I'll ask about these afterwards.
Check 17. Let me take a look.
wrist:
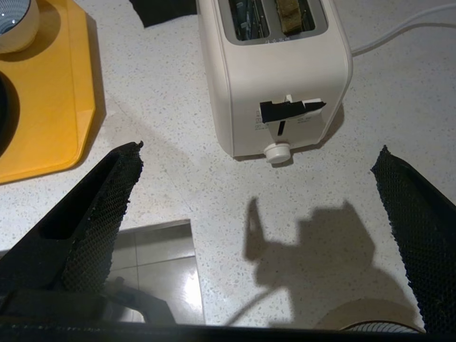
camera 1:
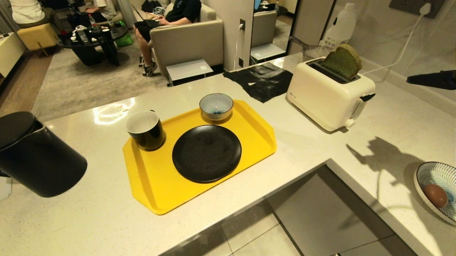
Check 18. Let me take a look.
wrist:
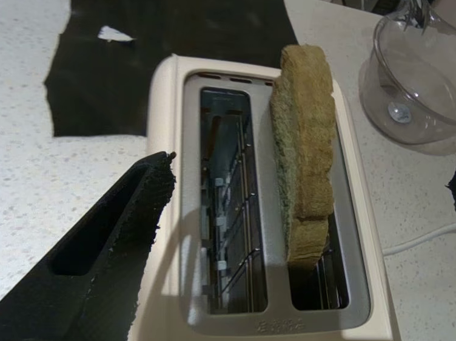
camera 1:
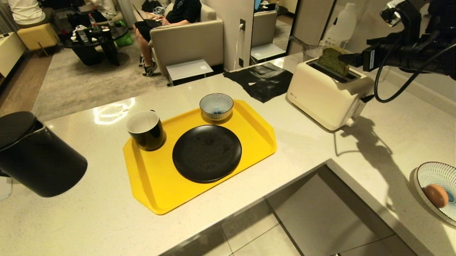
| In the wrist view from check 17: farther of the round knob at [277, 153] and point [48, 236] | The round knob at [277, 153] |
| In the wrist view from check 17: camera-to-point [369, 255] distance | 15 inches |
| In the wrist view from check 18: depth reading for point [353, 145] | 9 inches |
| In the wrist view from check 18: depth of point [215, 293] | 7 inches |
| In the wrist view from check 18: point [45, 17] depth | 18 inches |
